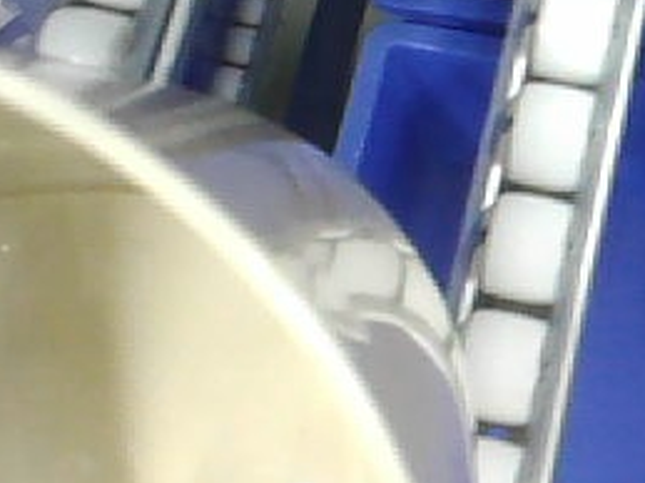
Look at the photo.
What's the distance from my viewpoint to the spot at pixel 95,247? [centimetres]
17 centimetres
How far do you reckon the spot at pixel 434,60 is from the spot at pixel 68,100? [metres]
0.70 metres
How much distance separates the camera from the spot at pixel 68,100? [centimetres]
9 centimetres
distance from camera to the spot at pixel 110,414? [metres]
0.18 metres
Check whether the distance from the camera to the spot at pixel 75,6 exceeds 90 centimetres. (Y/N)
N
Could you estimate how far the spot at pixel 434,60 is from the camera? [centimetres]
78 centimetres
